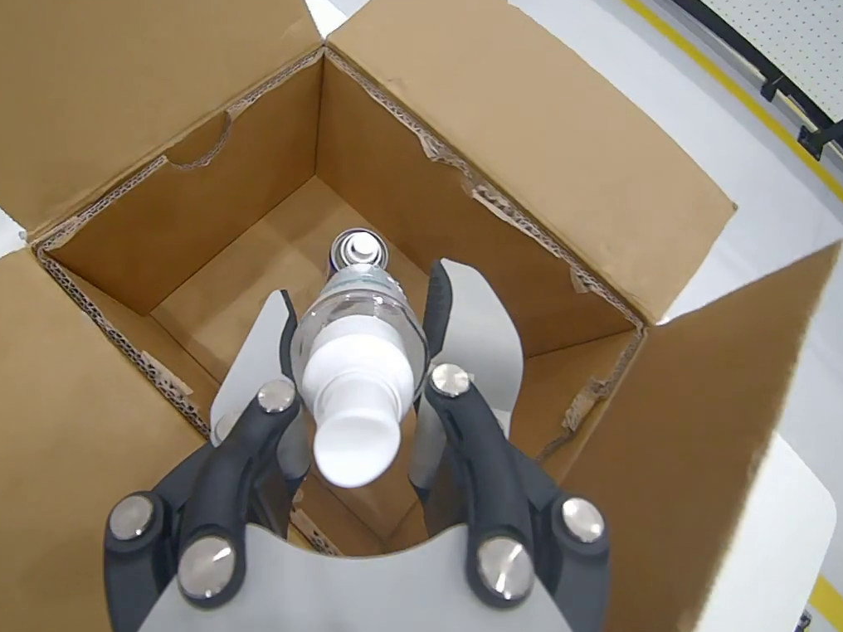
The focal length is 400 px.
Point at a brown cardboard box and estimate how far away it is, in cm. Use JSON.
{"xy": [130, 76], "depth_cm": 21.7}
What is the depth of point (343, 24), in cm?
28.8
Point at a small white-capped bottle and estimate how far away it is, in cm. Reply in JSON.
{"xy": [358, 347], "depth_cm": 8.6}
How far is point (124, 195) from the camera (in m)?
0.233
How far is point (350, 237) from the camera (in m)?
0.298
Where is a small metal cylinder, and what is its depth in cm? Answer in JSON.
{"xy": [358, 244], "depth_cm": 29.4}
